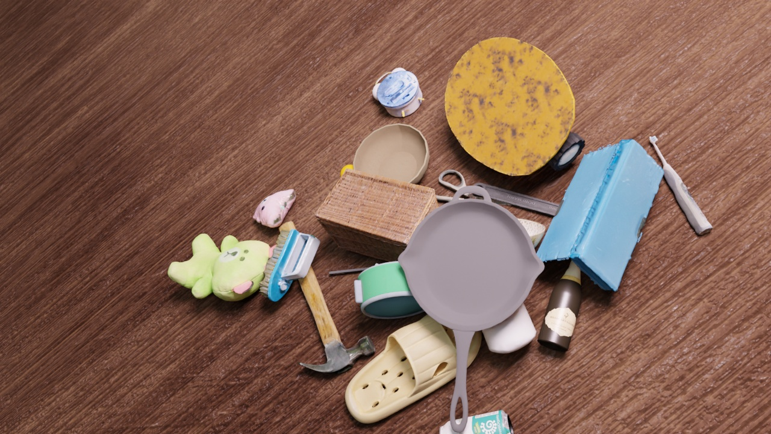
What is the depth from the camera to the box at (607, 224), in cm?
87.0
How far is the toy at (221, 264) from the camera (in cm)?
108.8
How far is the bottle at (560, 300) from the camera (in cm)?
85.5
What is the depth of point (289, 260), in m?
0.995
